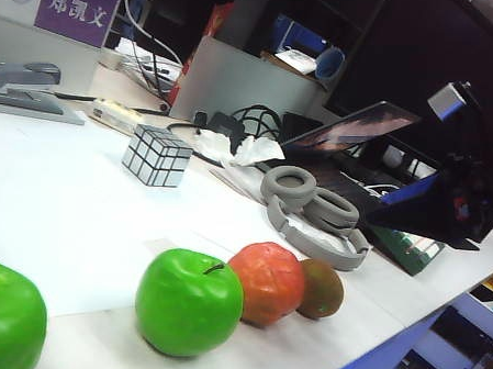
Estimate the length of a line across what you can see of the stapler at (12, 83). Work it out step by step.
Physical size ≈ 5.1 cm
Edges: (9, 104), (17, 63)
Apparent size = sqrt((17 - 9)^2 + (104 - 63)^2) = 42 px
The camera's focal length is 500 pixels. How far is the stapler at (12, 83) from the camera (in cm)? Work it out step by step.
Depth = focal length * physical size / apparent size = 500 * 5.1 / 42 = 60.7 cm
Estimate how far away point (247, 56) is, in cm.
102.9
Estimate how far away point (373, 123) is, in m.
1.012
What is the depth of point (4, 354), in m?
0.235
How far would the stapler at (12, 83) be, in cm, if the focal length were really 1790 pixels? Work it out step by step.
Depth = focal length * physical size / apparent size = 1790 * 5.1 / 42 = 217.4 cm
